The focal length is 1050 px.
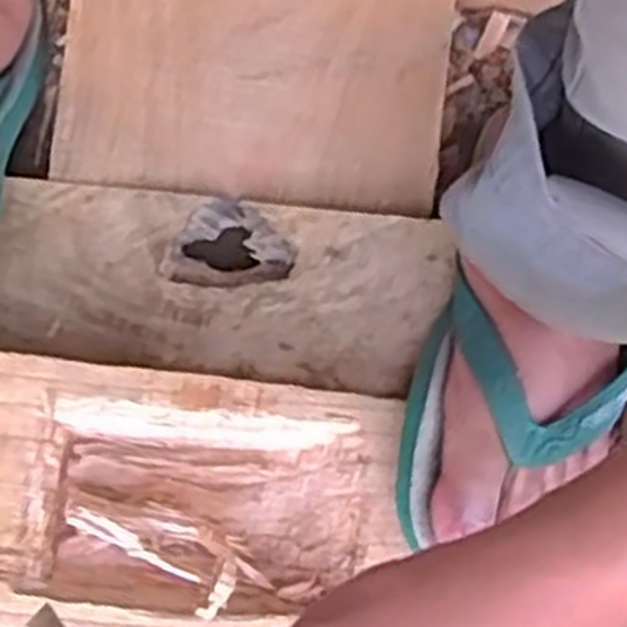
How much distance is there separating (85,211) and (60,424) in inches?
4.46

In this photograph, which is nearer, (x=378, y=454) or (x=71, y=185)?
(x=378, y=454)

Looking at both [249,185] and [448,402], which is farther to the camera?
[249,185]

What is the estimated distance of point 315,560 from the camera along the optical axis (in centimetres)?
46.3

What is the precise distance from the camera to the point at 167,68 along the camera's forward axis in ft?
1.75

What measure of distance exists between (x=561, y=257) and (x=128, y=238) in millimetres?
242

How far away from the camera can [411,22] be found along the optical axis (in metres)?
0.54

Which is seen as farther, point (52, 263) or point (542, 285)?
point (52, 263)

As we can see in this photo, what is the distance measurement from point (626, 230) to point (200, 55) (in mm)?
299

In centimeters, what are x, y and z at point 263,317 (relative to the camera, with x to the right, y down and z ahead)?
(-2.4, 0.2, 50.1)

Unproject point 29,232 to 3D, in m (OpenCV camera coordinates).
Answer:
(-0.138, -0.039, 0.516)

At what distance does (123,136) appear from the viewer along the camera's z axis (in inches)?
20.77

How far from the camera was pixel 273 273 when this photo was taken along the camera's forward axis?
51.2cm

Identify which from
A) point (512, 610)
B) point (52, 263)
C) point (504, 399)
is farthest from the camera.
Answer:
point (52, 263)

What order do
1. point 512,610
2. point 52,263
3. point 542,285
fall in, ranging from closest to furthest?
point 512,610, point 542,285, point 52,263

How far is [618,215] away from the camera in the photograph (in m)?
0.30

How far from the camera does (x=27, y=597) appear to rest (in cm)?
43.7

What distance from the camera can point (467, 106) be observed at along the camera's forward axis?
0.57 m

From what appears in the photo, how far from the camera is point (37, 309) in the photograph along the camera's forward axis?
0.51 meters

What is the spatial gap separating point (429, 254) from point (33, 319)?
0.631 ft

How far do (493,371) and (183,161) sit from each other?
0.19m

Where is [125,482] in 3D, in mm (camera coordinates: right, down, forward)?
(-86, 78, 476)

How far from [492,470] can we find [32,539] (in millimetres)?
198
